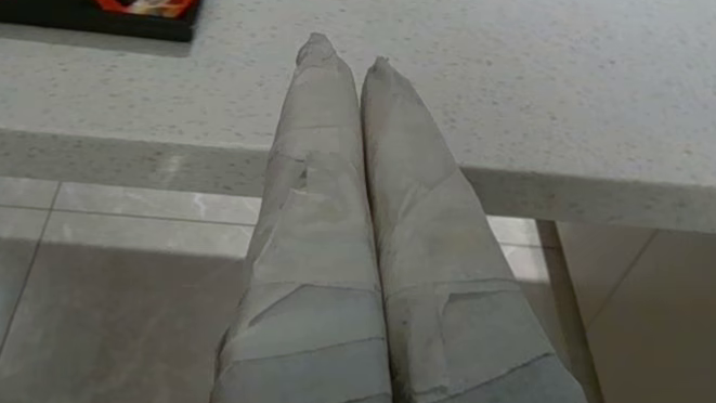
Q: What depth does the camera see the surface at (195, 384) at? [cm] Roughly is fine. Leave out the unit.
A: 114
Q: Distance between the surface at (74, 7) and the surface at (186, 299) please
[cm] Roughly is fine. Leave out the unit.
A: 89
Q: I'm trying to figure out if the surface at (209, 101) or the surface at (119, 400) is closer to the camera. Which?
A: surface at (209, 101)
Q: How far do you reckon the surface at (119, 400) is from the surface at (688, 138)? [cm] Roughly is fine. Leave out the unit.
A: 96
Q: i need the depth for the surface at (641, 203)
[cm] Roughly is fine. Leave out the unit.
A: 40
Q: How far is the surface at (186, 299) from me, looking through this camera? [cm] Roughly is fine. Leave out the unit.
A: 122
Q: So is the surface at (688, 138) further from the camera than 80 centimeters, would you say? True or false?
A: False.
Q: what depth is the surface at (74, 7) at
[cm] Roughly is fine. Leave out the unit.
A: 39
